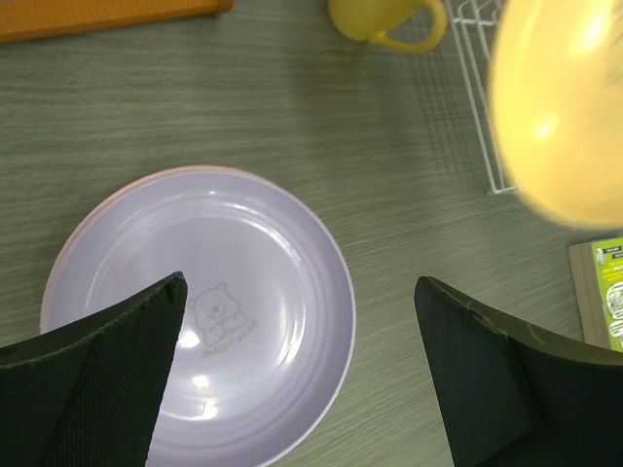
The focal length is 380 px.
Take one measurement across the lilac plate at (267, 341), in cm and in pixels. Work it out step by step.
Physical size ≈ 19.9 cm
Edges: (115, 193), (306, 435)
Size in the image = sqrt((306 - 115)^2 + (435 - 193)^2) = 308 px
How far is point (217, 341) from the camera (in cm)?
27.2
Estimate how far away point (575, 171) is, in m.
0.213
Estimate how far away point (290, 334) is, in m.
0.293
